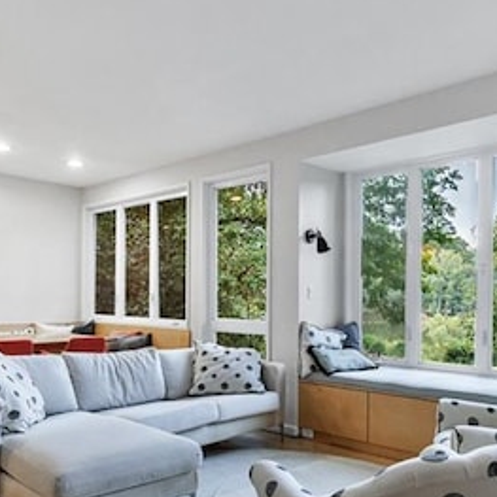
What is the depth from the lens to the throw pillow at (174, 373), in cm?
434.4
